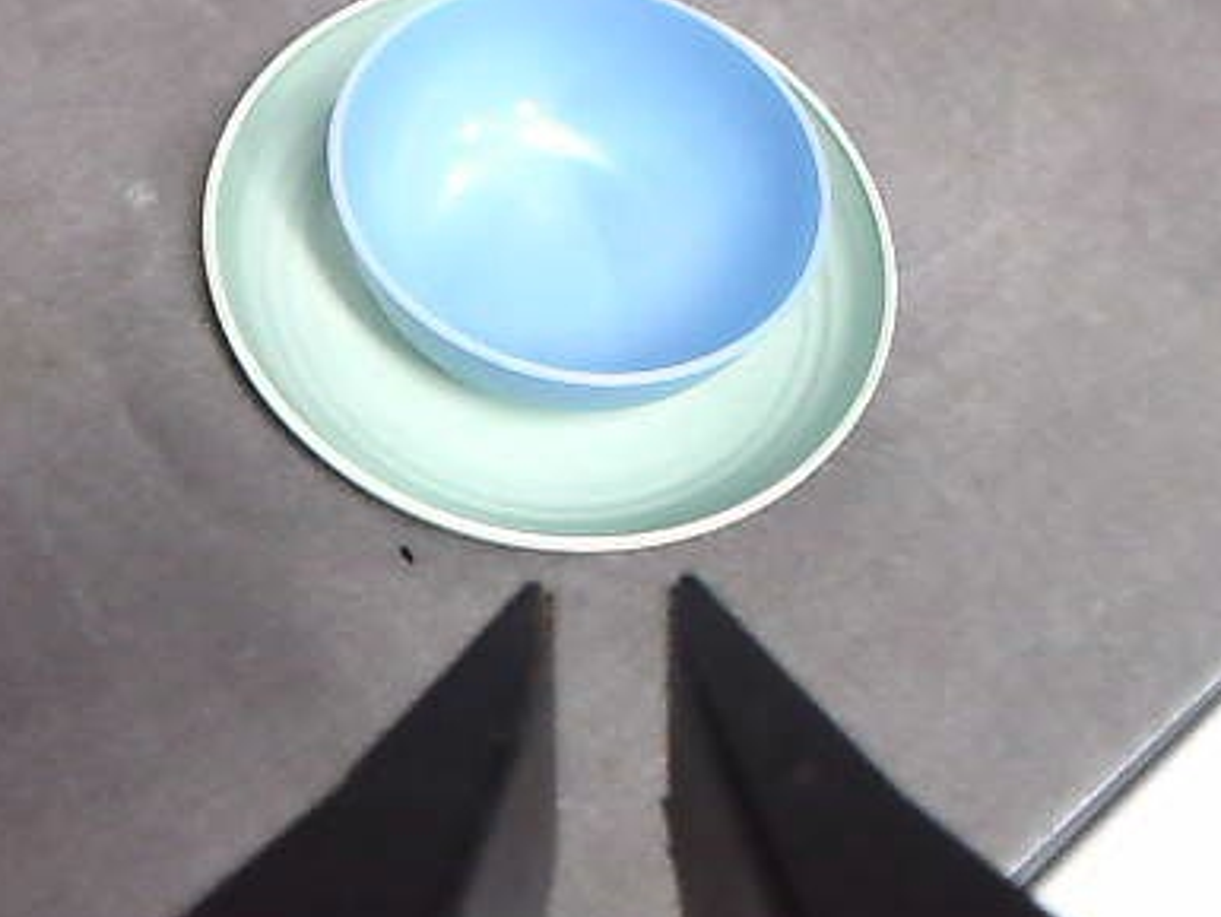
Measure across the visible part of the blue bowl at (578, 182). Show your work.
Physical size ≈ 13.7 cm
Edges: (377, 299), (771, 74)
Size in pixels = √((771 - 377)² + (299 - 74)²) = 454 px
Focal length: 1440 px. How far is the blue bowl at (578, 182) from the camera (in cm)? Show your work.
Distance from the camera = focal length × physical size / size in pixels = 1440 × 13.7 / 454 = 43.5 cm
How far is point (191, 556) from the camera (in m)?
0.368
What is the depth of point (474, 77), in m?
0.438
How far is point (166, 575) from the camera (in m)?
0.364
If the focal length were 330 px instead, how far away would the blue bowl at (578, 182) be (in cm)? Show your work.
Distance from the camera = focal length × physical size / size in pixels = 330 × 13.7 / 454 = 10.0 cm
